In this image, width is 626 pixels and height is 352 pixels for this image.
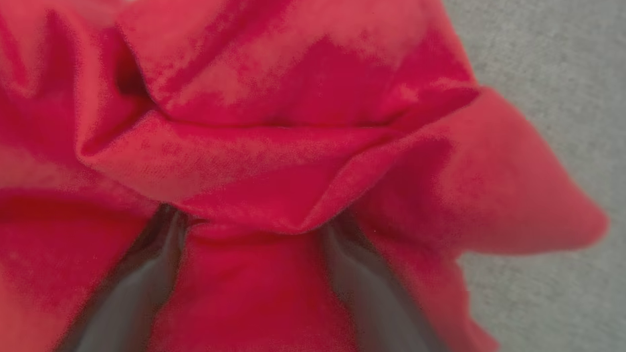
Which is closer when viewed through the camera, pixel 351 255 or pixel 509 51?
pixel 351 255

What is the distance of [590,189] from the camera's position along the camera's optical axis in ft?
0.379

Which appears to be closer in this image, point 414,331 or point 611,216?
point 414,331

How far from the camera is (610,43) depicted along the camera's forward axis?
0.118 m

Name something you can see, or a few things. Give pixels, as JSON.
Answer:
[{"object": "garment", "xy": [275, 83]}]

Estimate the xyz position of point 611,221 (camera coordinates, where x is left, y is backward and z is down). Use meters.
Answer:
(-0.097, -0.116, 0.015)

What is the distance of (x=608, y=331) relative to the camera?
0.116 metres

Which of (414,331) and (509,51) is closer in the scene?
(414,331)

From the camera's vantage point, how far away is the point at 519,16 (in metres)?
0.115

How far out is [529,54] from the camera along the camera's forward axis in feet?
0.376

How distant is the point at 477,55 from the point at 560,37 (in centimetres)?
2.9

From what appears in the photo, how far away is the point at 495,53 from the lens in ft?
0.373

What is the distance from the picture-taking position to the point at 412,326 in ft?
0.208

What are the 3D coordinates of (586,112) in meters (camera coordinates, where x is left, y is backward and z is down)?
(-0.088, -0.116, -0.021)

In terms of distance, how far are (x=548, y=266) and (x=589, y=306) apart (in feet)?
0.066

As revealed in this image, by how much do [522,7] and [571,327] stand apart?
0.348 ft

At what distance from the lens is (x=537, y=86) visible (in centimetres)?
11.5
